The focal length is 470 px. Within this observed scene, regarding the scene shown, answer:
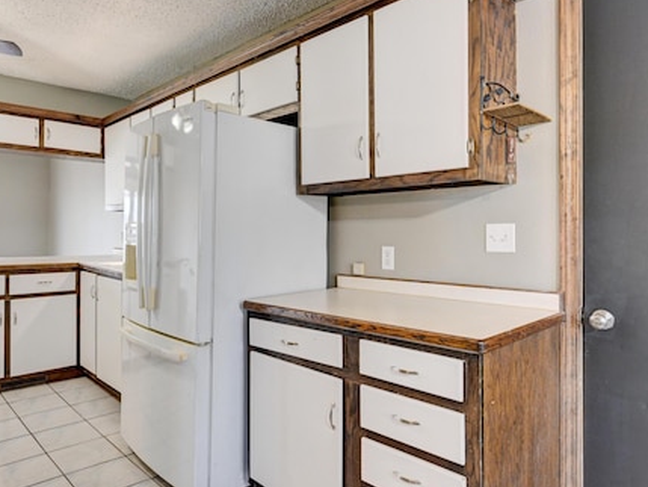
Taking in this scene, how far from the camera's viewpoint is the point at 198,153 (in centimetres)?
200

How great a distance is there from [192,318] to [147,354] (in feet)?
1.51

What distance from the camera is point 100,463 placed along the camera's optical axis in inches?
94.1

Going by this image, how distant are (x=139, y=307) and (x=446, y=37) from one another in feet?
6.05

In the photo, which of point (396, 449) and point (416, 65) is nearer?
point (396, 449)

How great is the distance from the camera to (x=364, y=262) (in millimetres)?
2500

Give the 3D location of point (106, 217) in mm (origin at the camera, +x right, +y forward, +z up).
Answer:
(-2241, 4721, 274)

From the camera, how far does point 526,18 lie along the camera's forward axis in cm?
189

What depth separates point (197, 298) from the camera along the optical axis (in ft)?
6.54

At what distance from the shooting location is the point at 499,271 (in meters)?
1.99

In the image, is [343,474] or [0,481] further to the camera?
[0,481]

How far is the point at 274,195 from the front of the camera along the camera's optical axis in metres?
2.28

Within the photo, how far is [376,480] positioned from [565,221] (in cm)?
114

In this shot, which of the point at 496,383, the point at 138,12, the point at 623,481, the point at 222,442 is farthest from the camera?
the point at 138,12

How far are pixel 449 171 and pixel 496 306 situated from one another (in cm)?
57

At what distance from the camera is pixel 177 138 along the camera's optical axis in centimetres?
210

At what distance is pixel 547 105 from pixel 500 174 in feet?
1.05

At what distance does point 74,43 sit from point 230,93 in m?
1.44

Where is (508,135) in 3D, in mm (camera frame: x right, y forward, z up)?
(718, 1887, 426)

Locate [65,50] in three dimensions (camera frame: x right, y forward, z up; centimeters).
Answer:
(-195, 341, 146)

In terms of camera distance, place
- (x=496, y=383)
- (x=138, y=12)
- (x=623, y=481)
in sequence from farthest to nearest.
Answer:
(x=138, y=12)
(x=623, y=481)
(x=496, y=383)

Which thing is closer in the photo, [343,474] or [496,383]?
[496,383]

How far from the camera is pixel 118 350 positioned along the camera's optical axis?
10.4ft
